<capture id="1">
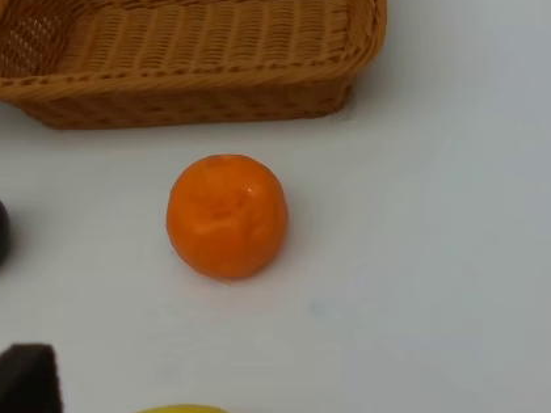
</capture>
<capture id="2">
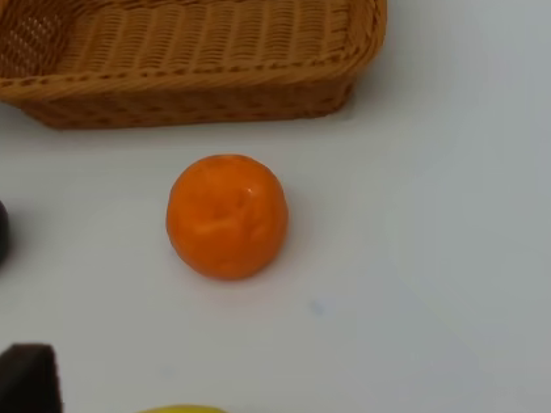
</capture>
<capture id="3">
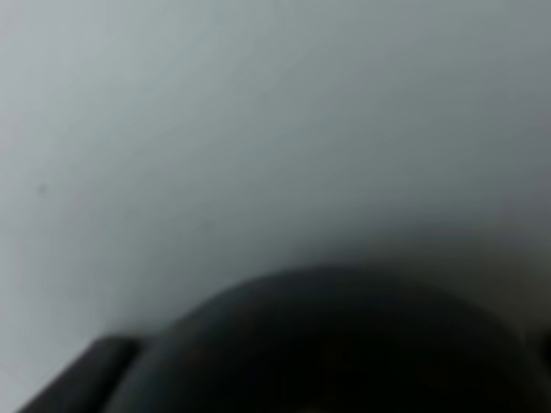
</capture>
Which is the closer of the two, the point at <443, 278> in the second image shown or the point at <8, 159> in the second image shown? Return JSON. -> {"estimate": "point at <443, 278> in the second image shown"}
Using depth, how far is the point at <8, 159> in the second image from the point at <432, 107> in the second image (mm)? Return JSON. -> {"estimate_mm": 300}
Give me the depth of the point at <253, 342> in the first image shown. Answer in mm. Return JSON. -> {"estimate_mm": 447}
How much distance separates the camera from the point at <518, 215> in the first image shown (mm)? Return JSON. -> {"estimate_mm": 475}
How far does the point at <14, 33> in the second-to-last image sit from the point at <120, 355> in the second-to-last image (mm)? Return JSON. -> {"estimate_mm": 277}
